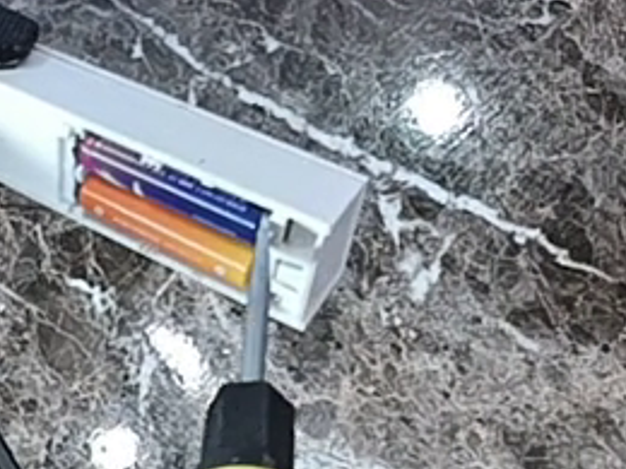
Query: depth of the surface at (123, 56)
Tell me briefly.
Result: Approximately 15.1 inches.
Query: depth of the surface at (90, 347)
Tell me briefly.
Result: Approximately 14.0 inches.
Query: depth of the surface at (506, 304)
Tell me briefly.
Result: Approximately 11.5 inches.
